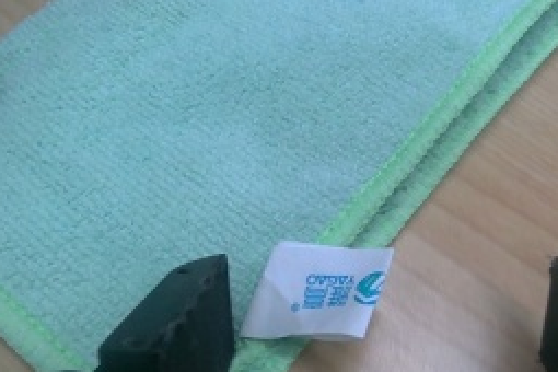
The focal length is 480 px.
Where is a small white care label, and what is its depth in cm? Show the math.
Position in the image: (320, 287)
Opposite edges: (257, 288), (377, 296)
Size in pixels = √((377 − 257)² + (296 − 288)²) = 120 px
True size ≈ 2.4 cm
Distance from the camera = focal length × true size ÷ size in pixels = 480 × 2.4 ÷ 120 = 9.6 cm
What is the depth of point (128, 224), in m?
0.10
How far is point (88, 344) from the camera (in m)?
0.09
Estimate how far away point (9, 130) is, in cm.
11.5
